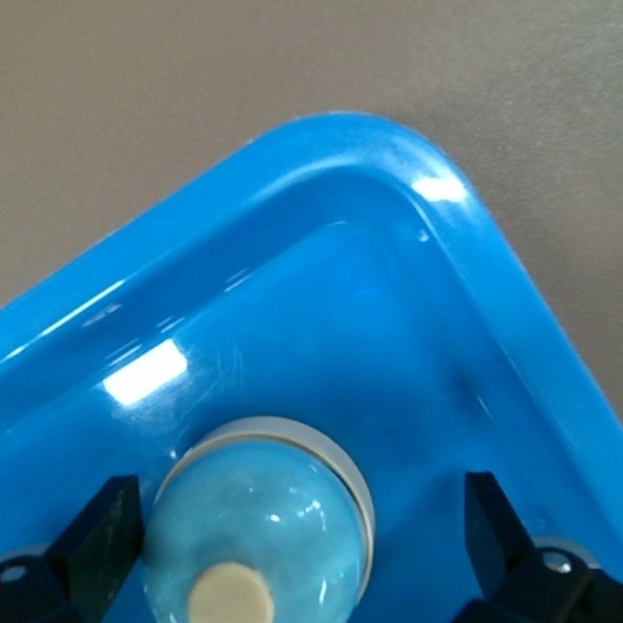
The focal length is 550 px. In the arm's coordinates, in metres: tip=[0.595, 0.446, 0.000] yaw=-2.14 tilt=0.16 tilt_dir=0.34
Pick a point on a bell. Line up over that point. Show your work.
Bell: pixel (264, 523)
Where the gripper would land: (301, 483)
Error right in the picture ≈ -0.003 m
Error up in the picture ≈ 0.001 m
Picture right, in the arm's axes = (cos(yaw), sin(yaw)) = (cos(-2.14), sin(-2.14)) = (-0.539, -0.842)
Picture up, in the arm's axes = (-sin(yaw), cos(yaw)) = (0.842, -0.539)
Move = error right · picture right + error up · picture up = -0.003 · (-0.539, -0.842) + 0.001 · (0.842, -0.539) = (0.002, 0.002) m
Target = tip + move = (0.595, 0.446) + (0.002, 0.002) = (0.597, 0.448) m
Length of the move = √(0.002² + 0.002²) = 0.003 m
Lined up already (within 0.02 m)? 0.003 < 0.02, so yes
